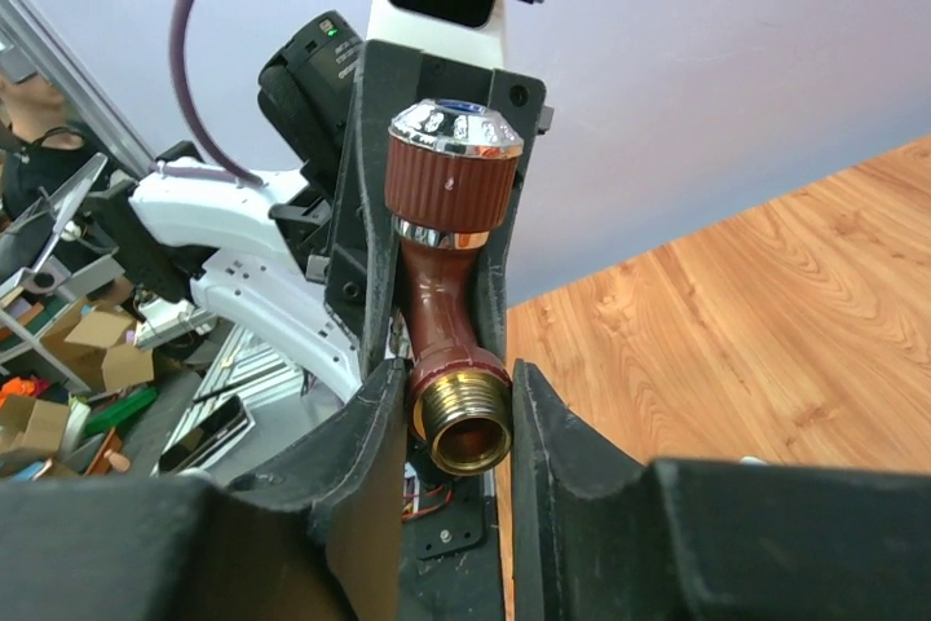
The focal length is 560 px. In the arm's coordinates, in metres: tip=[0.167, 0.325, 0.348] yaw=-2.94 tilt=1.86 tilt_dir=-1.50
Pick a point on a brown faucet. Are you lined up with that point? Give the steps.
Brown faucet: at (440, 278)
Spot straight below the gripper: (436, 374)
Offset right in the picture ~ 0.008 m
Offset up in the picture ~ 0.023 m
Picture right, in the arm's axes = (cos(yaw), sin(yaw)) = (cos(-2.94), sin(-2.94)) = (-0.980, -0.200)
Picture up, in the arm's axes = (-sin(yaw), cos(yaw)) = (0.200, -0.980)
Move = offset right * picture right + offset up * picture up = 0.008 * (-0.980, -0.200) + 0.023 * (0.200, -0.980) = (-0.003, -0.024) m
New position = tip + move = (0.167, 0.325) + (-0.003, -0.024) = (0.164, 0.301) m
Length of the move = sqrt((-0.003)**2 + (-0.024)**2) = 0.024 m
Lined up (within 0.02 m)? 0.024 >= 0.02, so no
